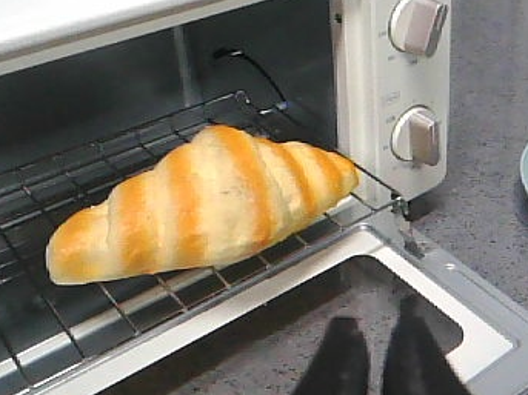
### From the tips of the fingers, how far forward along the approach axis is the oven at (70, 40)?
(1) 210 mm
(2) 390 mm
(3) 113 mm
(4) 60 mm
(1) 210 mm

### How far in the gripper's pointing direction does the bread at (230, 194) lie beyond the fingertips?
(1) 229 mm
(2) 350 mm
(1) 229 mm

### The oven at (70, 40): lateral and vertical shift needed to align the TCP?
(1) 121 mm to the right and 8 mm up
(2) 121 mm to the left and 8 mm up
(2) 121 mm to the left and 8 mm up

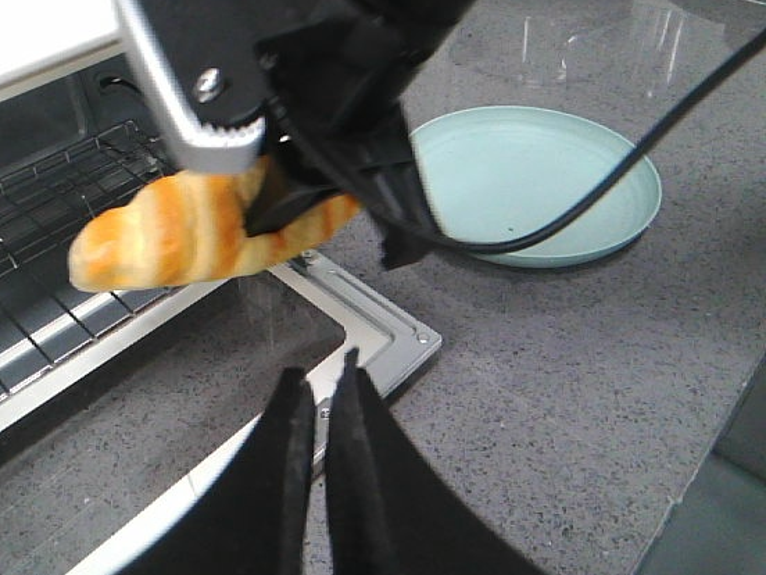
### From the tips of the fingers, how far forward along the approach axis is the bread at (178, 236)?
(1) 177 mm
(2) 59 mm
(3) 307 mm
(4) 102 mm
(1) 177 mm

### How far in the gripper's pointing direction does the oven at (58, 418) lie beyond the fingertips?
(1) 505 mm
(2) 2270 mm
(3) 1070 mm
(4) 238 mm
(4) 238 mm

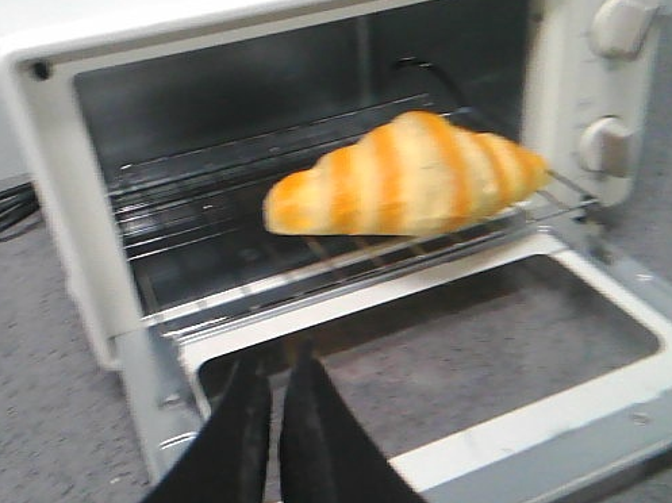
### From the tips of the fingers, how far forward along the approach axis is the oven at (513, 358)?
(1) 218 mm
(2) 421 mm
(3) 813 mm
(1) 218 mm

### How far in the gripper's pointing direction does the bread at (422, 176) lie beyond the fingertips?
(1) 217 mm
(2) 378 mm
(1) 217 mm

